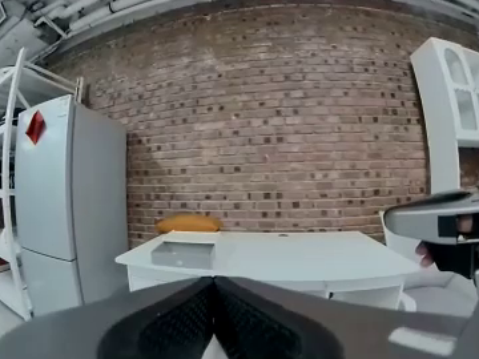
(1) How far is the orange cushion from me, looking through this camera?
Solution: In camera coordinates, the orange cushion has a depth of 1.209 m.
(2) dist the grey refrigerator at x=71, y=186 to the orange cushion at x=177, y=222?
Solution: Measured point to point, the grey refrigerator at x=71, y=186 and the orange cushion at x=177, y=222 are 0.634 m apart.
